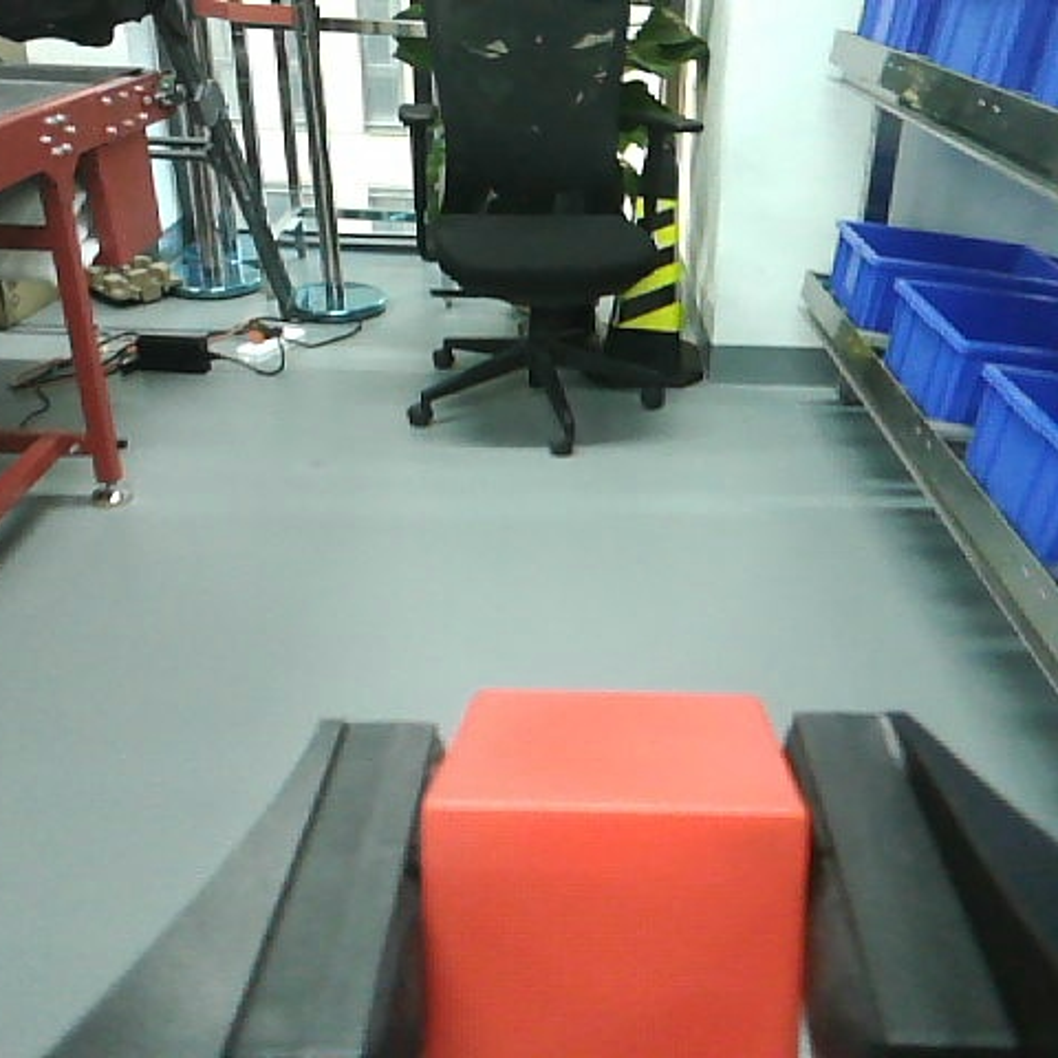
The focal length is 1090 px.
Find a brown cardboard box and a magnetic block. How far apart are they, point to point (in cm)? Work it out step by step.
Brown cardboard box: at (25, 298), depth ~ 321.2 cm
Magnetic block: at (613, 838), depth ~ 9.2 cm
Gap across the image ~ 179.4 cm
Depth gap = 321.2 - 9.2 = 312.0 cm
Total distance = sqrt(gap across the image**2 + depth gap**2) = sqrt(179.4**2 + 312.0**2) = 359.9 cm
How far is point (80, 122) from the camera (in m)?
2.02
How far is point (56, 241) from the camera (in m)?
1.98
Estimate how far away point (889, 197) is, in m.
2.65
